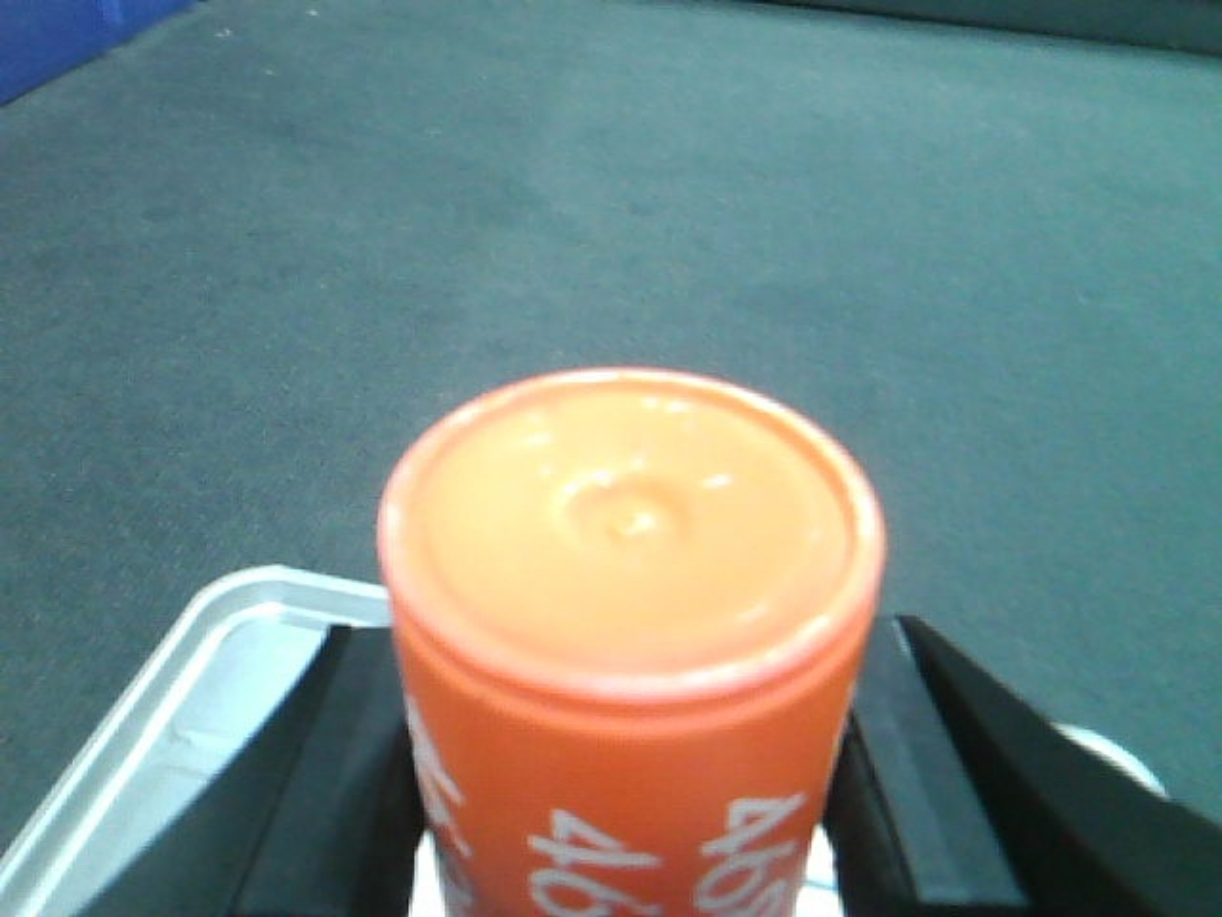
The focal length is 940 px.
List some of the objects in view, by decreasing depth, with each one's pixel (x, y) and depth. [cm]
- silver metal tray: [247, 637], 23.1 cm
- white round object: [1106, 749], 23.1 cm

